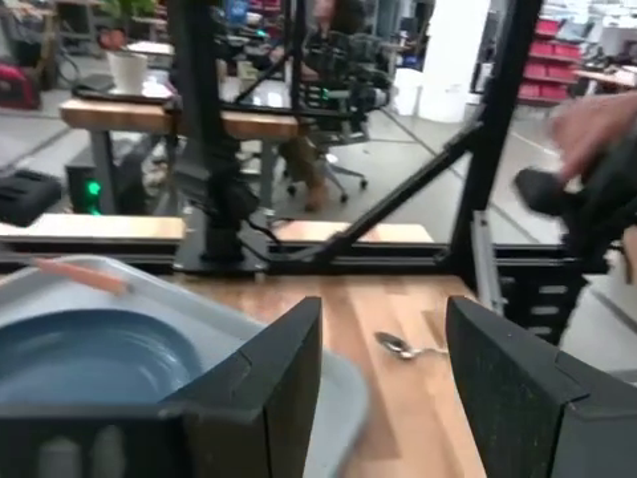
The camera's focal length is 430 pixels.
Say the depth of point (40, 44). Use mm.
Around 4808 mm.
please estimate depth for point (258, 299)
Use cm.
Point (258, 299) sits about 57.8 cm away.
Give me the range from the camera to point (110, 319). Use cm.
48.4 cm or so.
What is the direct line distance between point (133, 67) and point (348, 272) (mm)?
roughly 1510 mm
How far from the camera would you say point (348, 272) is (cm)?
The camera is 64.7 cm from point (348, 272).
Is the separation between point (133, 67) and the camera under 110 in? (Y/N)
Y
